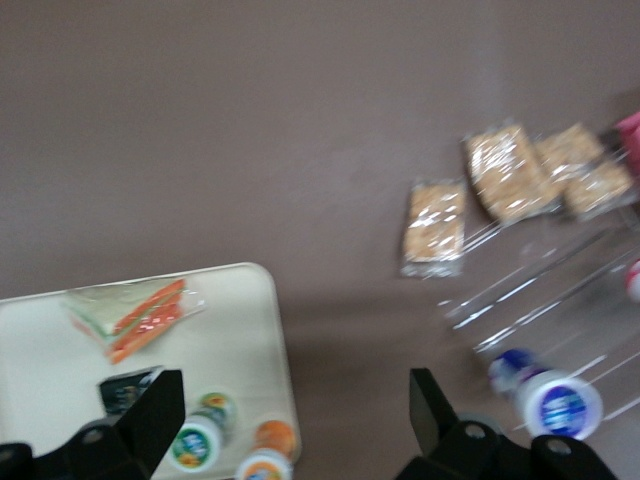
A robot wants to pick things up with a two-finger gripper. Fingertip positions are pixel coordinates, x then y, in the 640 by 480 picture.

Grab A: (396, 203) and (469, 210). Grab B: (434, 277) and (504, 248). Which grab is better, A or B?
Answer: A

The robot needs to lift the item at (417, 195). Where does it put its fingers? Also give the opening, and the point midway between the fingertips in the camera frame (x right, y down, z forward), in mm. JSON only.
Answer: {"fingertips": [[397, 223], [464, 230]], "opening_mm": 80, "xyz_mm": [126, -16, 459]}

